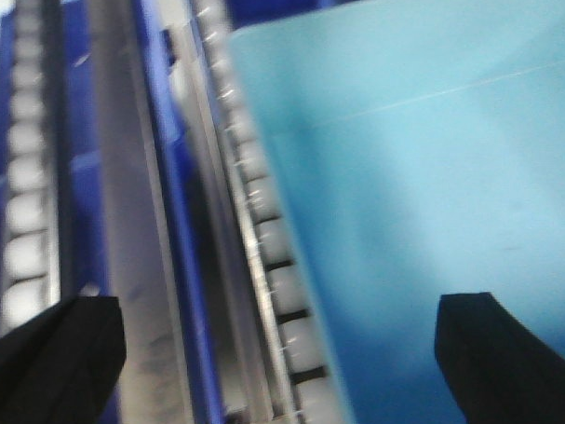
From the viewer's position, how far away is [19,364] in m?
0.084

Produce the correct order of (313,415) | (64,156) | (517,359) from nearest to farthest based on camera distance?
(517,359)
(313,415)
(64,156)

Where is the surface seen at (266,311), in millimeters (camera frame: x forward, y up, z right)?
(291, -62, -10)

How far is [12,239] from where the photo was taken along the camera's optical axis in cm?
32.2

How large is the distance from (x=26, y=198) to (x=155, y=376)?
0.572 feet

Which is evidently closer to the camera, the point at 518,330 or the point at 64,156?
the point at 518,330

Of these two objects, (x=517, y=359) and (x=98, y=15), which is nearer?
(x=517, y=359)

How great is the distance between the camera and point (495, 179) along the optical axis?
32.1cm

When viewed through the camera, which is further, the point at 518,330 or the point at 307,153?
the point at 307,153

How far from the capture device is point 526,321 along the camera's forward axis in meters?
0.277

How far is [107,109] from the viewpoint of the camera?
1.199 ft

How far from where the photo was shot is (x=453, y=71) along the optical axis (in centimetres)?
33.6

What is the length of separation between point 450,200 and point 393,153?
0.170ft

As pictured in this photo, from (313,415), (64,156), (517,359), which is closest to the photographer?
(517,359)

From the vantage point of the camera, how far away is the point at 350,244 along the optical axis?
0.299 metres

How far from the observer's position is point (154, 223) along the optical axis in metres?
0.311

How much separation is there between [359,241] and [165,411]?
151mm

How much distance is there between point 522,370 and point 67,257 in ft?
0.987

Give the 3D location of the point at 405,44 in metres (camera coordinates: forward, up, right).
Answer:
(0.296, 0.109, 0.080)

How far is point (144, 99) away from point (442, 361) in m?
0.323

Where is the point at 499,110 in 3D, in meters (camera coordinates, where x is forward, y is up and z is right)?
(0.349, 0.077, 0.164)

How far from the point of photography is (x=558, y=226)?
11.95 inches

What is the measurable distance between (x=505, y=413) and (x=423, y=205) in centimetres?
23.9
